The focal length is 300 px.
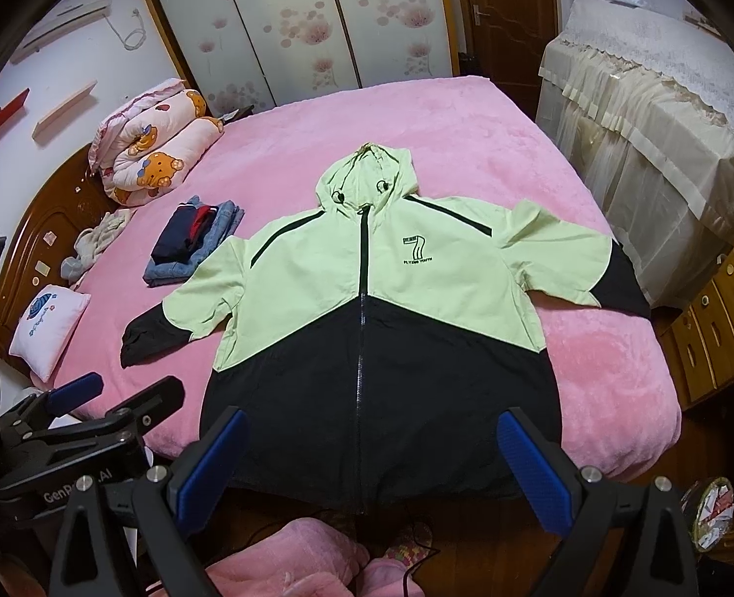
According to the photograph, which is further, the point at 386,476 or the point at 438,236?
the point at 438,236

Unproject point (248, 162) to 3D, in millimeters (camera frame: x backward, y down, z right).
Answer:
(-1064, -553, -475)

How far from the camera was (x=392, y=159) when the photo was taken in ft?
2.43

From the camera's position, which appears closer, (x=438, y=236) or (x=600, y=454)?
(x=600, y=454)

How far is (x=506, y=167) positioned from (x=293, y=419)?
0.75m

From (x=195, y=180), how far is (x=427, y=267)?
1198 millimetres

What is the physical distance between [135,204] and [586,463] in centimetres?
192.6

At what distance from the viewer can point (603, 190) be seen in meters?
0.99

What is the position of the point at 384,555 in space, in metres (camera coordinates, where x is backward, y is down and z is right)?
(-0.630, 0.729, 0.046)

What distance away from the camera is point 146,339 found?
594mm

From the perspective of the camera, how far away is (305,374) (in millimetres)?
464

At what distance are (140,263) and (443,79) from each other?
1648 millimetres

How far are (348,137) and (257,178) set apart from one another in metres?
0.34

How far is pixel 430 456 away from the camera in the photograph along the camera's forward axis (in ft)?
1.19

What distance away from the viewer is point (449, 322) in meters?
0.47

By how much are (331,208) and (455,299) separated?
37.0cm

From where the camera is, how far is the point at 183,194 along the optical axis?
1.08m

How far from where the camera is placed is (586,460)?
1.009ft

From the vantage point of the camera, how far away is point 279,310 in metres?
0.55

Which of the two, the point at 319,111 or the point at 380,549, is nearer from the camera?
the point at 380,549

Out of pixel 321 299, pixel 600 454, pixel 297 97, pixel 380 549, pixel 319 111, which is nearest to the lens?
pixel 600 454

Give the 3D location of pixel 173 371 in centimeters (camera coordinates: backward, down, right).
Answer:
(-53.1, 14.6, -41.2)

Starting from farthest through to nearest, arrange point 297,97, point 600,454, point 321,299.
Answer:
1. point 297,97
2. point 321,299
3. point 600,454
